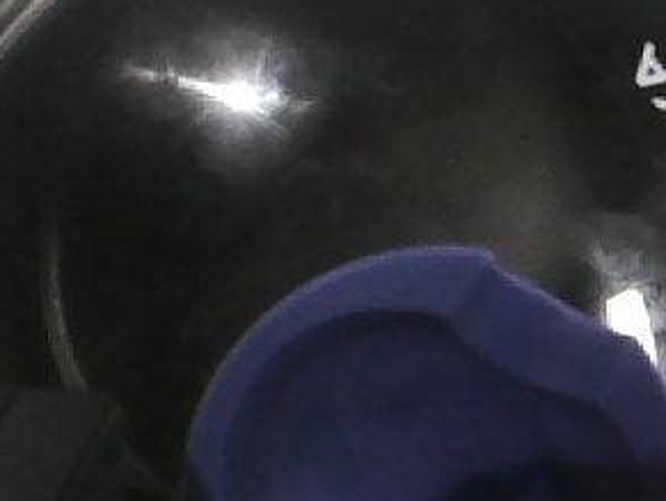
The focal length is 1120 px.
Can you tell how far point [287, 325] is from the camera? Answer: It's roughly 0.133 meters from the lens.
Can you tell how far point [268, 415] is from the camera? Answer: It's roughly 0.135 meters from the lens.
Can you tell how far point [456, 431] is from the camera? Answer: It's roughly 0.138 meters from the lens.
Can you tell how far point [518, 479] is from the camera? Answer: It's roughly 0.139 meters from the lens.
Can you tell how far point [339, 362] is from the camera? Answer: It's roughly 0.135 meters from the lens.
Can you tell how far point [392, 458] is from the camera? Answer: It's roughly 0.139 meters from the lens.
